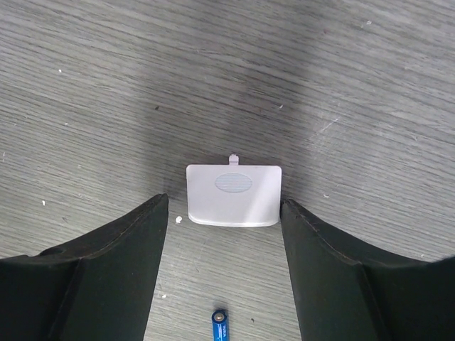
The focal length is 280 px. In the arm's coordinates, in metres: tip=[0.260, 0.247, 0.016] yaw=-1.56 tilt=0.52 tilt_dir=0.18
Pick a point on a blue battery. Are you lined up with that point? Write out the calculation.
Blue battery: at (218, 317)
Spot straight below the gripper: (223, 203)
Error right in the image ≈ -0.003 m
Error up in the image ≈ -0.084 m
Image right, in the arm's axes = (cos(yaw), sin(yaw)) = (cos(-1.56), sin(-1.56)) = (0.011, -1.000)
Image up, in the arm's axes = (-sin(yaw), cos(yaw)) = (1.000, 0.011)
Move = error right · image right + error up · image up = -0.003 · (0.011, -1.000) + (-0.084) · (1.000, 0.011) = (-0.084, 0.002) m
Target = tip + move = (0.260, 0.247) + (-0.084, 0.002) = (0.176, 0.249) m
Length of the move = √((-0.084)² + 0.002²) = 0.084 m
Lined up (within 0.02 m)? 0.084 ≥ 0.02, so no
